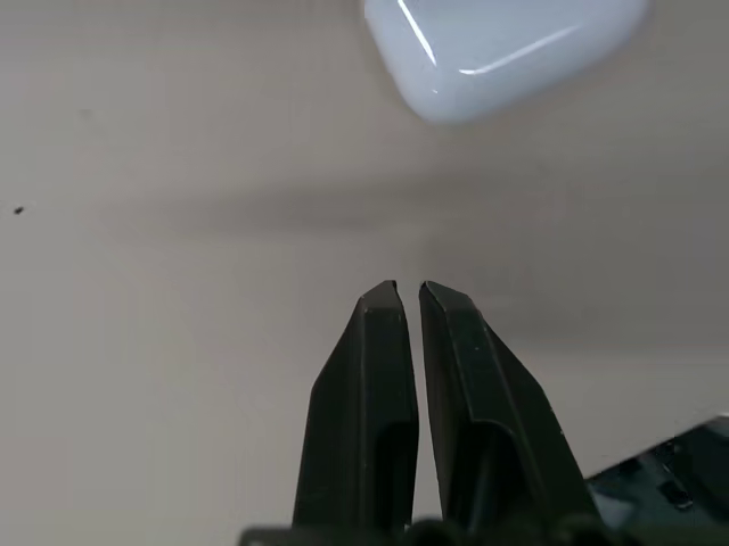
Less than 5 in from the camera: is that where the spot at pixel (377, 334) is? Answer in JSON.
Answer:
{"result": true}
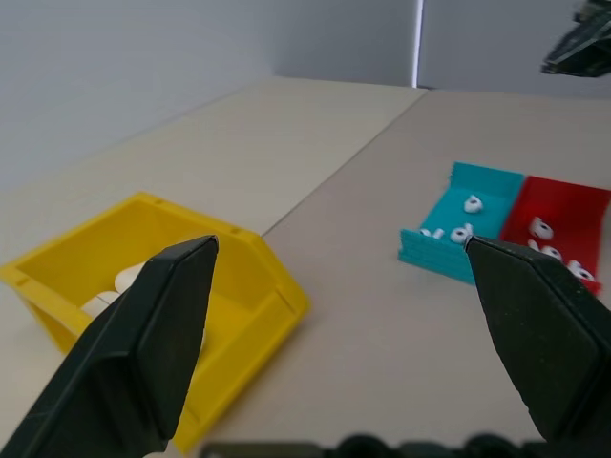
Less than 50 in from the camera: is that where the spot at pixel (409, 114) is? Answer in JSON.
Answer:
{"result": true}
